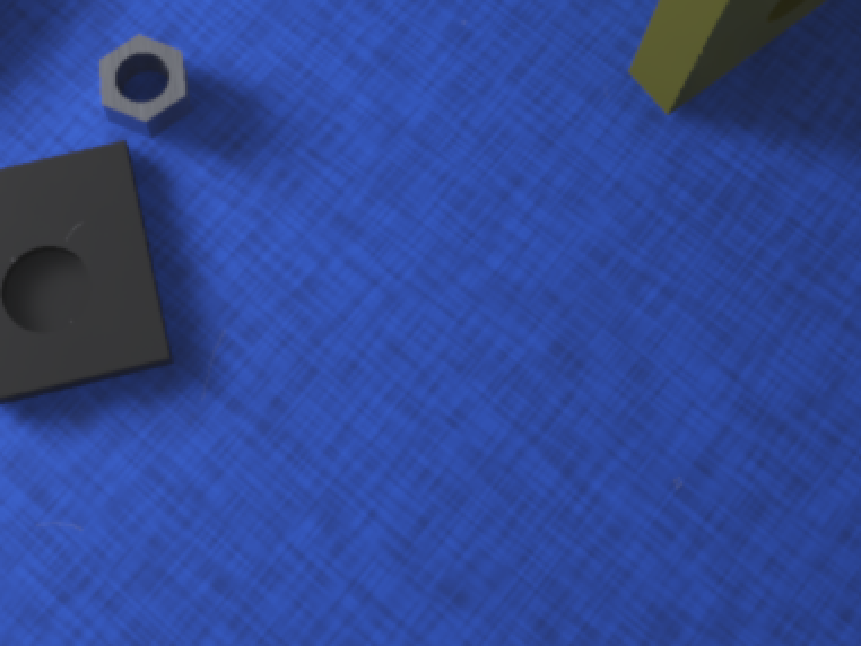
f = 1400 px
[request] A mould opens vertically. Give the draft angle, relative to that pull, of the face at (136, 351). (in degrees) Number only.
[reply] 89
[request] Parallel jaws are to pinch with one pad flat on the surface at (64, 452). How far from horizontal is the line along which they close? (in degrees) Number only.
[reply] 90
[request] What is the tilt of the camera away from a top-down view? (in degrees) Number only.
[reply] 15
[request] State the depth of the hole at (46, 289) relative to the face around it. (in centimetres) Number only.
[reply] 0.5
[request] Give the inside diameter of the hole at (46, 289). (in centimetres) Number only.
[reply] 3.3
